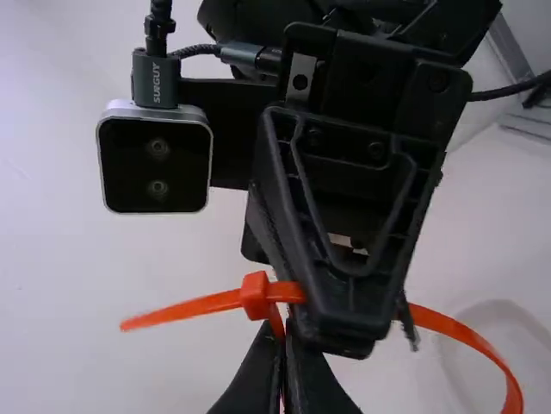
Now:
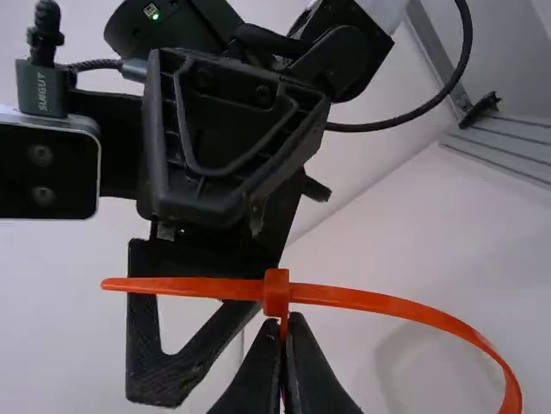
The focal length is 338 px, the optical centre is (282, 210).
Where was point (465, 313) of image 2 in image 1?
[537, 302]
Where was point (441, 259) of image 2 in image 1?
[506, 246]
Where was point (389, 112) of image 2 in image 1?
hidden
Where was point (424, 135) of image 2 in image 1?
[483, 118]
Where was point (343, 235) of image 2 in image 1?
hidden
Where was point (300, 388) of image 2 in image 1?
on the gripper
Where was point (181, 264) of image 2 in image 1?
moved
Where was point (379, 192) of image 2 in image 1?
hidden
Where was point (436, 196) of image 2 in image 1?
[498, 181]
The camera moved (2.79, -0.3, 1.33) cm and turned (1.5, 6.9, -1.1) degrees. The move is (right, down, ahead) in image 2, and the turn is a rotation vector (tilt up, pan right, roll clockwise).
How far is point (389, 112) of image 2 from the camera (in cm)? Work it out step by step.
Match in image 1: hidden, so can't triangulate
Estimated depth ≈ 89.1 cm
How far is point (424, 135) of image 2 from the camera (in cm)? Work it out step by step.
Match in image 1: (483, 118)
Lens distortion: small
Without the rotation = (483, 118) rotated by (-1.5, -6.9, 1.1) degrees = (432, 136)
Shift in x = 432 − 424 = 8 px, too small to triangulate
Estimated depth ≈ 92.3 cm
